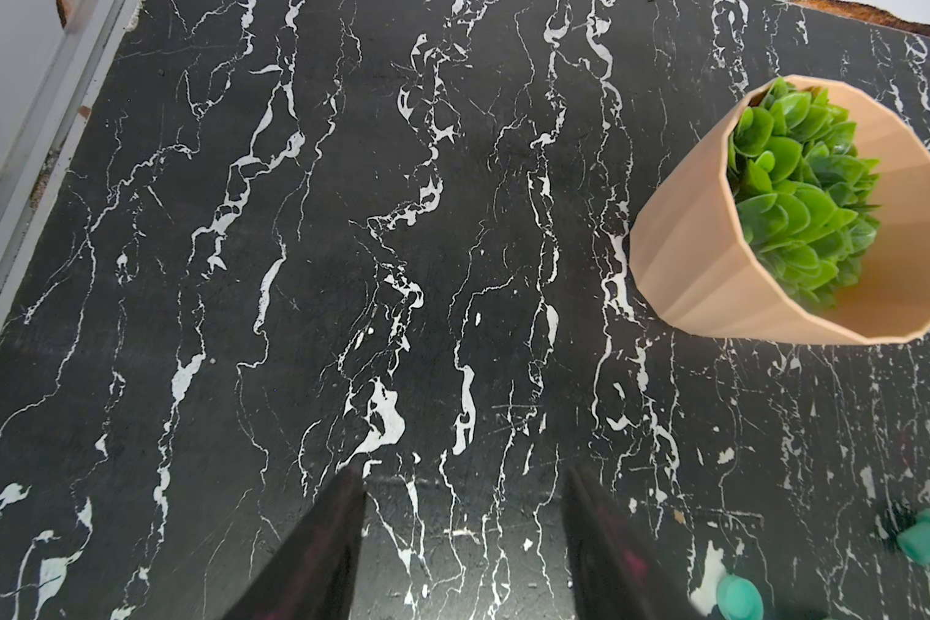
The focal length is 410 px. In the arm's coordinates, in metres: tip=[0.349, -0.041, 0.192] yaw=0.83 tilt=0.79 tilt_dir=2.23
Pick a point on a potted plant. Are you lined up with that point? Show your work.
Potted plant: pixel (788, 266)
Spot straight below the gripper: (423, 430)
Error right in the image: about 0.172 m
Error up in the image: about 0.074 m
Image right, in the arm's axes = (cos(yaw), sin(yaw)) = (cos(0.83), sin(0.83)) = (0.675, 0.738)
Image up, in the arm's axes = (-sin(yaw), cos(yaw)) = (-0.738, 0.675)
Move = error right * image right + error up * image up = 0.172 * (0.675, 0.738) + 0.074 * (-0.738, 0.675) = (0.061, 0.177) m
Goal = tip + move = (0.349, -0.041) + (0.061, 0.177) = (0.410, 0.136) m
Distance to move = sqrt(0.061^2 + 0.177^2) = 0.187 m
Lined up (within 0.02 m)? 0.187 >= 0.02, so no
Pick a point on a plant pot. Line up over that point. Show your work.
Plant pot: pixel (707, 286)
Spot straight below the gripper: (423, 430)
Error right in the image: about 0.145 m
Error up in the image: about 0.071 m
Image right, in the arm's axes = (cos(yaw), sin(yaw)) = (cos(0.83), sin(0.83)) = (0.675, 0.738)
Image up, in the arm's axes = (-sin(yaw), cos(yaw)) = (-0.738, 0.675)
Move = error right * image right + error up * image up = 0.145 * (0.675, 0.738) + 0.071 * (-0.738, 0.675) = (0.045, 0.155) m
Goal = tip + move = (0.349, -0.041) + (0.045, 0.155) = (0.394, 0.114) m
Distance to move = sqrt(0.045^2 + 0.155^2) = 0.161 m
Lined up before moving (within 0.02 m)? 0.161 >= 0.02, so no
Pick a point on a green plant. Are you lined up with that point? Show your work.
Green plant: pixel (801, 181)
Spot straight below the gripper: (423, 430)
Error right in the image: about 0.171 m
Error up in the image: about 0.110 m
Image right, in the arm's axes = (cos(yaw), sin(yaw)) = (cos(0.83), sin(0.83)) = (0.675, 0.738)
Image up, in the arm's axes = (-sin(yaw), cos(yaw)) = (-0.738, 0.675)
Move = error right * image right + error up * image up = 0.171 * (0.675, 0.738) + 0.110 * (-0.738, 0.675) = (0.034, 0.200) m
Goal = tip + move = (0.349, -0.041) + (0.034, 0.200) = (0.383, 0.159) m
Distance to move = sqrt(0.034^2 + 0.200^2) = 0.203 m
Lined up (within 0.02 m)? 0.203 >= 0.02, so no
